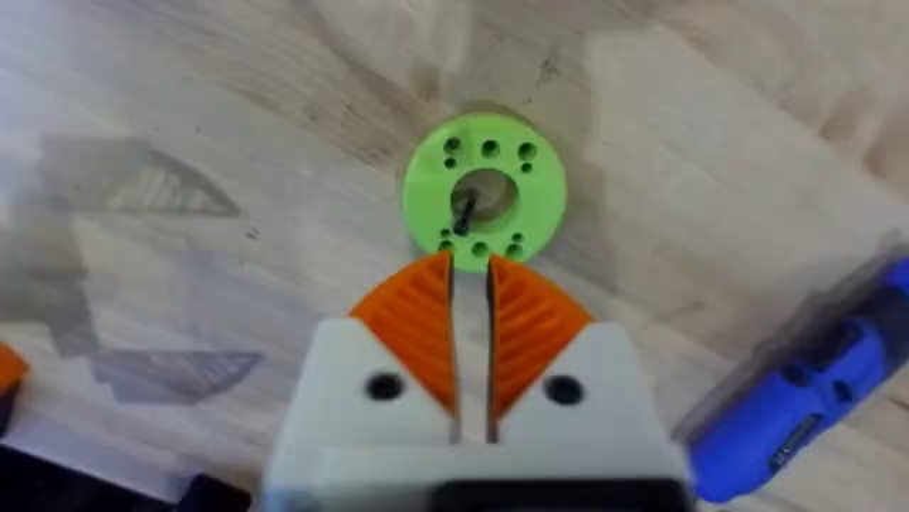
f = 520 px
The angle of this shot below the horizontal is 63 deg.
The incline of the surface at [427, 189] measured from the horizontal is 2 deg.
